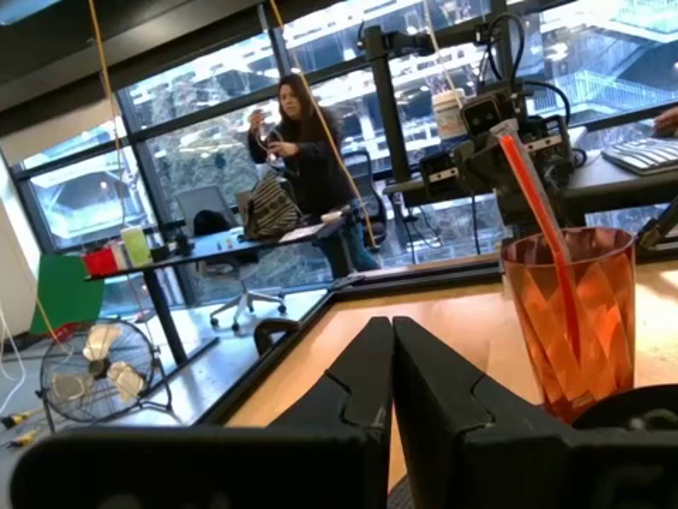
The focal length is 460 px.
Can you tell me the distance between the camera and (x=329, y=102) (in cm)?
345.4

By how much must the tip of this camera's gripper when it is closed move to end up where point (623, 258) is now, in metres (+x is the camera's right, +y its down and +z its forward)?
(0.186, -0.018, 0.204)

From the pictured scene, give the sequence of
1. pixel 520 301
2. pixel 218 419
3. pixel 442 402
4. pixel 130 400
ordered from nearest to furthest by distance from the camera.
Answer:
pixel 442 402 → pixel 520 301 → pixel 218 419 → pixel 130 400

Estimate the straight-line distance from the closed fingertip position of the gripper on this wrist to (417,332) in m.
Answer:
0.016

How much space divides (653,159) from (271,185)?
189.1cm

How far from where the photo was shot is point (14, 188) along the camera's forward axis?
4.332 meters

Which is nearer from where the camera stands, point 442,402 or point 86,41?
point 442,402

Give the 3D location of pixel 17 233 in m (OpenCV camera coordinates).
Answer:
(-2.972, -0.188, 4.270)

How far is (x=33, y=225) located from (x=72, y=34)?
182.5 centimetres

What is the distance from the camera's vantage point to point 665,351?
1.478 ft

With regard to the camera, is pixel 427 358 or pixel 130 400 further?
pixel 130 400

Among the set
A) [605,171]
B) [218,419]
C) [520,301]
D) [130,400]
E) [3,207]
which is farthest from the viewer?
[3,207]

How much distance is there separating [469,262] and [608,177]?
408 millimetres

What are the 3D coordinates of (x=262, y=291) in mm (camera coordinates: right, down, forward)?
(-633, 310, 3791)

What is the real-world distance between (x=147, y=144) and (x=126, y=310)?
1403mm

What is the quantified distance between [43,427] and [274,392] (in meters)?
2.918

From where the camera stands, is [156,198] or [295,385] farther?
[156,198]

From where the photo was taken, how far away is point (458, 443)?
0.195 feet

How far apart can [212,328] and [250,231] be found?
4.718 ft

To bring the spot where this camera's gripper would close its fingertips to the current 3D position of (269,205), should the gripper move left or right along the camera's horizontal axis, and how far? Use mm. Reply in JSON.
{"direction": "left", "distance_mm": 395}

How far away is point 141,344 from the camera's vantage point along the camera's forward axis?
2751 mm

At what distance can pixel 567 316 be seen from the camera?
32.2cm

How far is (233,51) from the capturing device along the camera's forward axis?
3548mm

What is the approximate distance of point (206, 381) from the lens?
284.7 centimetres

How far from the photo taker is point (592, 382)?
1.090 feet

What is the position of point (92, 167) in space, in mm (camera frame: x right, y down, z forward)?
(-2178, -767, 4083)

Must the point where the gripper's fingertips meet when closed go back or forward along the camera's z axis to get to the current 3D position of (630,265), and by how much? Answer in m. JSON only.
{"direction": "forward", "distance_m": 0.210}
